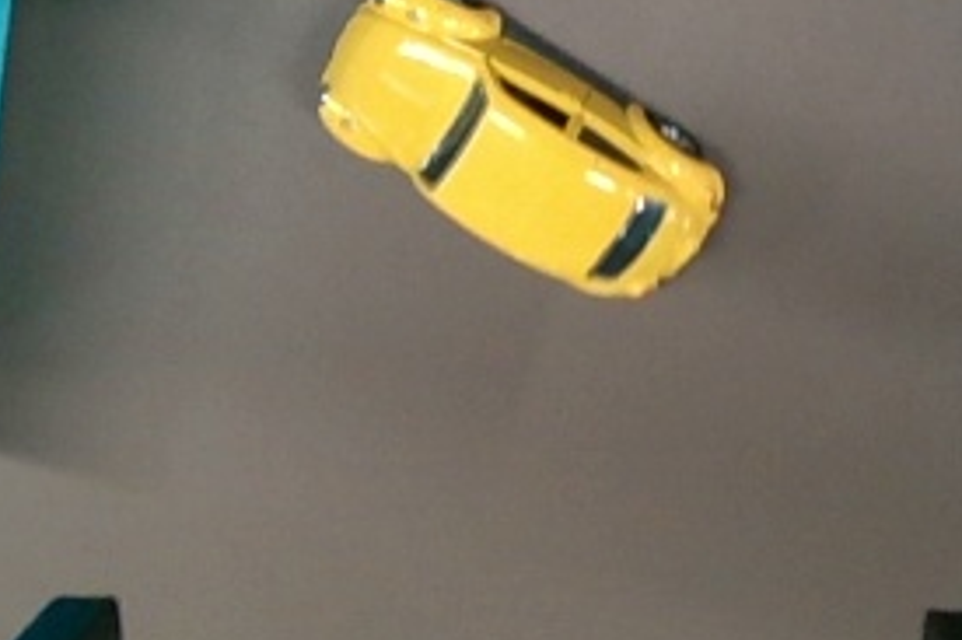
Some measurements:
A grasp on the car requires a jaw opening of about 0.05 meters.
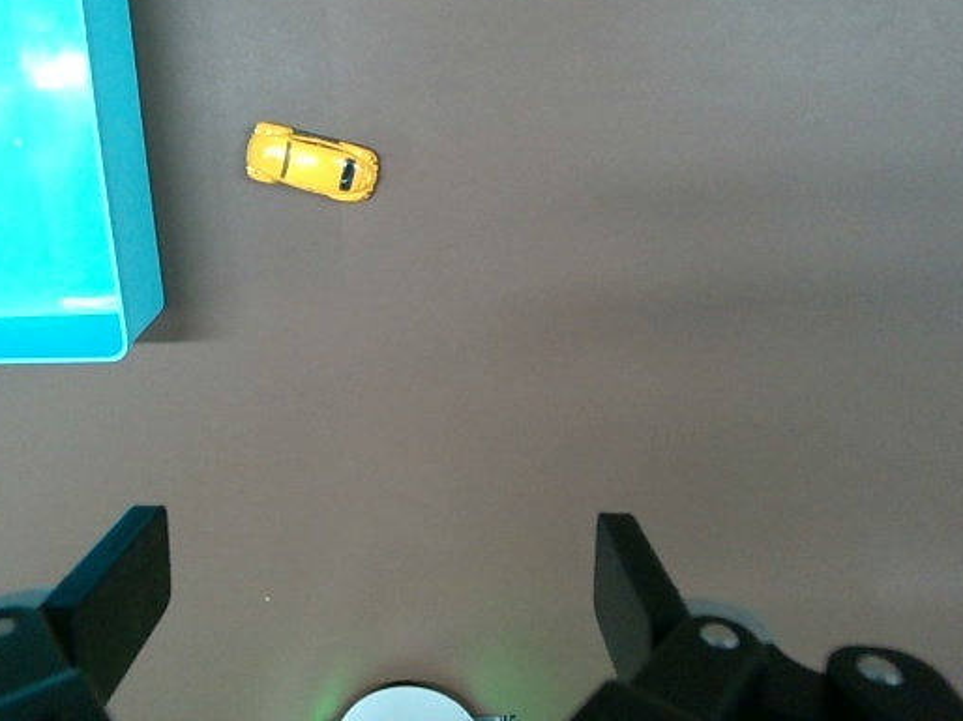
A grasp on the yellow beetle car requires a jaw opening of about 0.04 meters.
